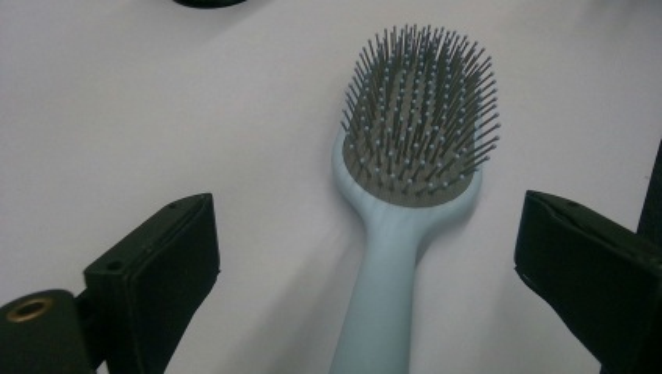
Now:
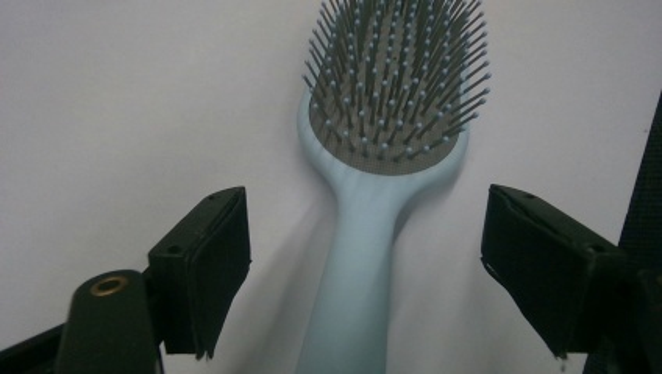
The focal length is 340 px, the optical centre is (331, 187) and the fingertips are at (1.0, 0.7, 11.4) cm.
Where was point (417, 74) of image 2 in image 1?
[437, 122]
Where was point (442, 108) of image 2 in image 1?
[459, 151]
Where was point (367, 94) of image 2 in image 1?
[394, 138]
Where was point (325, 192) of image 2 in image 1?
[355, 221]
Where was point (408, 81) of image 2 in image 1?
[429, 128]
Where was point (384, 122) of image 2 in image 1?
[409, 161]
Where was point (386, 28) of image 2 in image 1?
[409, 83]
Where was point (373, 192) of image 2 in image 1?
[398, 222]
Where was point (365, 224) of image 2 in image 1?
[391, 249]
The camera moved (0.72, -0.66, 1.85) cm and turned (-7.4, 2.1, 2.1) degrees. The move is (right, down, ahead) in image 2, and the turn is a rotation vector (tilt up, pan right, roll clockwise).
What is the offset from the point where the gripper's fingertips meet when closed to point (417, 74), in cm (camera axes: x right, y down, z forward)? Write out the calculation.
In image 1: (437, 122)
Lens distortion: small
With the camera's turn undone = (437, 122) rotated by (7.4, -2.1, -2.1) degrees = (424, 72)
Parallax in x = 424 − 417 = 7 px, too small to triangulate
Estimated depth ≈ 12.5 cm
Right of the camera = (x − centre x) × depth ÷ focal length = (417 − 331) × 12.5 ÷ 340 = 3.2 cm
Down from the camera = (y − centre y) × depth ÷ focal length = (74 − 187) × 12.5 ÷ 340 = -4.2 cm
From the fingertips = (right, down, depth) − fingertips = (3.2, -4.2, 12.5) − (1.0, 0.7, 11.4) = (2.2, -4.9, 1.1) cm
Is that point where the fingertips would close? no
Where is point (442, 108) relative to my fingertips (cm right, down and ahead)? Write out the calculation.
In image 1: (459, 151)
Lens distortion: small
With the camera's turn undone = (459, 151) rotated by (7.4, -2.1, -2.1) degrees = (445, 102)
Parallax in y = 102 − 108 = -6 px, too small to triangulate
Estimated depth ≈ 12.4 cm
Right of the camera = (x − centre x) × depth ÷ focal length = (442 − 331) × 12.4 ÷ 340 = 4.0 cm
Down from the camera = (y − centre y) × depth ÷ focal length = (108 − 187) × 12.4 ÷ 340 = -2.9 cm
From the fingertips = (right, down, depth) − fingertips = (4.0, -2.9, 12.4) − (1.0, 0.7, 11.4) = (3.0, -3.6, 1.0) cm
Is that point where the fingertips would close? no
